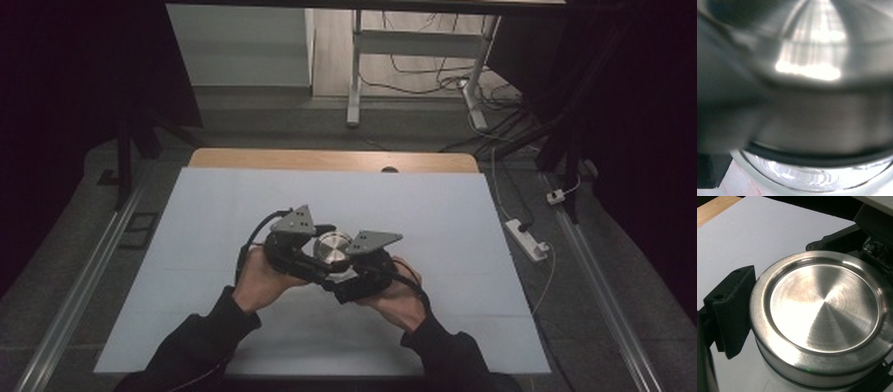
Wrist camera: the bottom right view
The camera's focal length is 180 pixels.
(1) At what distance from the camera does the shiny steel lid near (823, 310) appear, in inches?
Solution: Around 3.3 inches.
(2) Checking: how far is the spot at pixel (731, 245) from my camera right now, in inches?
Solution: Roughly 14.7 inches.
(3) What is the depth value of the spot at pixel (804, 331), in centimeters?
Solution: About 7.8 centimeters.
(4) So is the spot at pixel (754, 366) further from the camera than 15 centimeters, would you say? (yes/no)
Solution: yes
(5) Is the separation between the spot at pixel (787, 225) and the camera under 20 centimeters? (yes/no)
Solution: no
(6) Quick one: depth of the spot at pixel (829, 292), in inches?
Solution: That's 3.5 inches.
